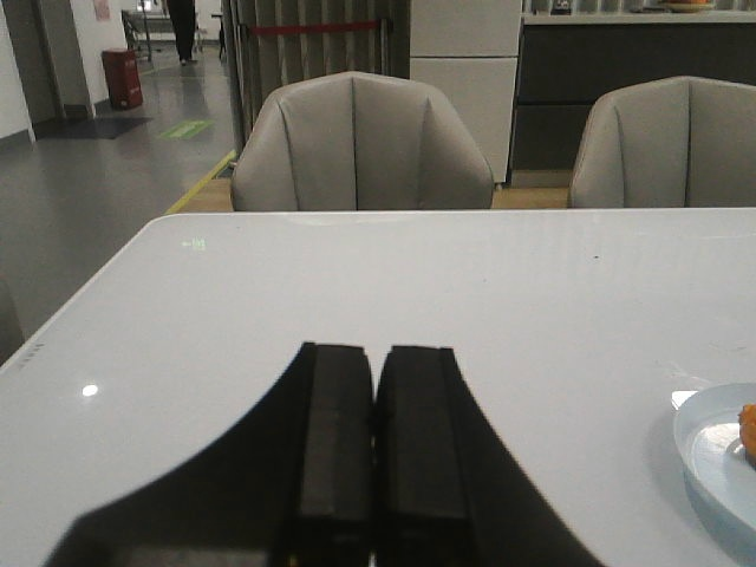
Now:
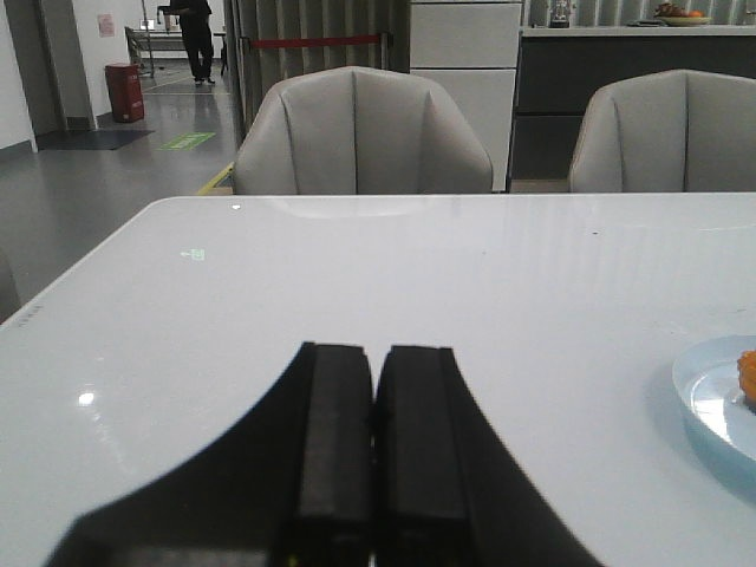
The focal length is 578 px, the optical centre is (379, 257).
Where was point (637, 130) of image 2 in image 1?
[639, 139]
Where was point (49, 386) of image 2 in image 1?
[53, 438]
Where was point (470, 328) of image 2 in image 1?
[471, 370]
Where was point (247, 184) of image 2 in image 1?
[246, 195]
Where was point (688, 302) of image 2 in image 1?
[688, 339]
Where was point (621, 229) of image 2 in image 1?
[623, 251]
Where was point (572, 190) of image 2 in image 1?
[572, 204]
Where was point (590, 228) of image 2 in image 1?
[591, 250]
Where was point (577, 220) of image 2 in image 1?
[578, 240]
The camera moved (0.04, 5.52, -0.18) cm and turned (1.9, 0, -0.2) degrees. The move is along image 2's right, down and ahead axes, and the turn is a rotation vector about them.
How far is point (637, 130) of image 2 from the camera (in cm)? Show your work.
In image 1: (639, 139)
Lens distortion: small
Without the rotation = (639, 139) rotated by (-1.9, 0, 0.2) degrees = (638, 160)
Shift in y = 160 - 130 = 30 px
Pixels from centre = 160 - 257 = -97 px
Depth = (focal length * move down - pixels from centre * move ahead) / shift = (578 * 5.52 - (-97) * (-0.18)) / 30 = (3190.56 - 17.46) / 30 = 3173.1 / 30 = 105.8 cm
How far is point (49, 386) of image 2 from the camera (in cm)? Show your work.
In image 1: (53, 438)
Lens distortion: small
Without the rotation = (53, 438) rotated by (-1.9, 0, 0.2) degrees = (49, 458)
Shift in y = 458 - 386 = 72 px
Pixels from centre = 458 - 257 = 201 px
Depth = (focal length * move down - pixels from centre * move ahead) / shift = (578 * 5.52 - 201 * (-0.18)) / 72 = (3190.56 - (-36.18)) / 72 = 3226.74 / 72 = 44.8 cm
